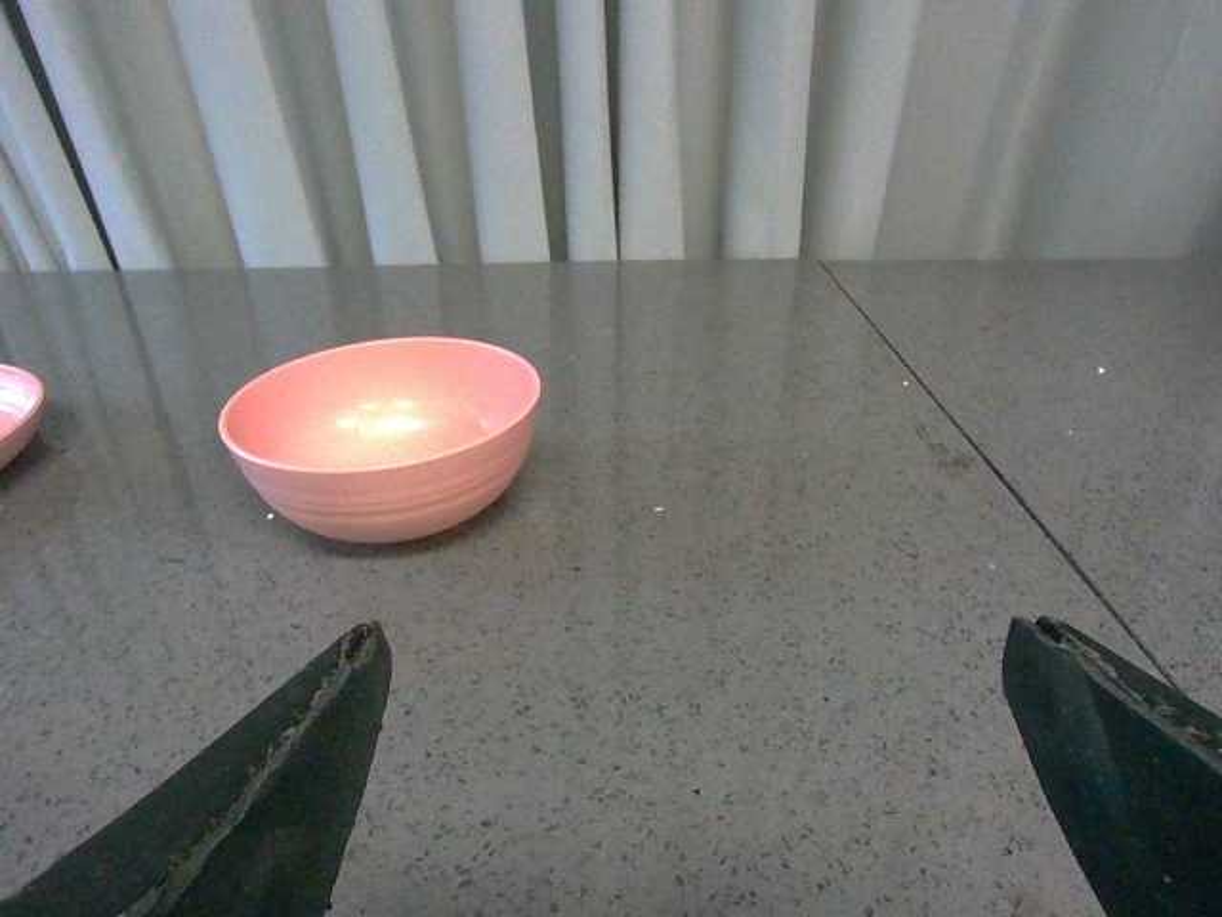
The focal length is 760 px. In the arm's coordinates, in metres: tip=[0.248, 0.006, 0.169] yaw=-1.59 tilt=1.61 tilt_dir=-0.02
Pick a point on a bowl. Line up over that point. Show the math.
Bowl: pixel (380, 438)
Going straight down, the gripper lands: below the picture
Gap right in the picture ≈ -0.130 m
Gap up in the picture ≈ 0.274 m
Picture right, in the arm's axes = (cos(yaw), sin(yaw)) = (cos(-1.59), sin(-1.59)) = (-0.019, -1.000)
Picture up, in the arm's axes = (-sin(yaw), cos(yaw)) = (1.000, -0.019)
Move = gap right × picture right + gap up × picture up = -0.130 × (-0.019, -1.000) + 0.274 × (1.000, -0.019) = (0.276, 0.125) m
Goal = tip + move = (0.248, 0.006) + (0.276, 0.125) = (0.524, 0.131) m
Length of the move = √(0.276² + 0.125²) = 0.303 m
Lined up before moving (within 0.02 m)? 0.303 ≥ 0.02, so no
